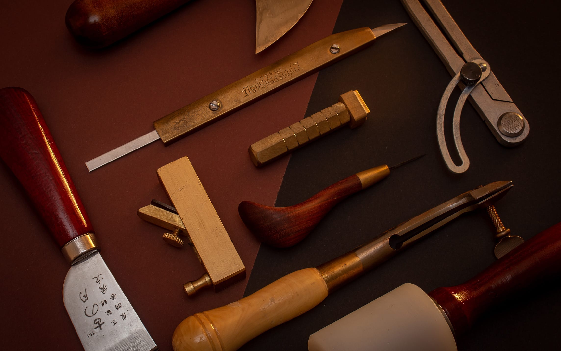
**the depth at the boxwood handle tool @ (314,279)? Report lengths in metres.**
Around 0.305m.

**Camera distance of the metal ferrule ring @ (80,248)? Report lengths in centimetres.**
Roughly 31.5cm from the viewpoint.

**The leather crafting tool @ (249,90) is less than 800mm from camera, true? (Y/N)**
Y.

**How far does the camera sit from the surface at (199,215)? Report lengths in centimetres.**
Somewhere near 32.2cm.

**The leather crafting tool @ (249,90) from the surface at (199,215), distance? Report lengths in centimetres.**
I get 8.6cm.

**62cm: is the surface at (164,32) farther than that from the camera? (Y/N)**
N.

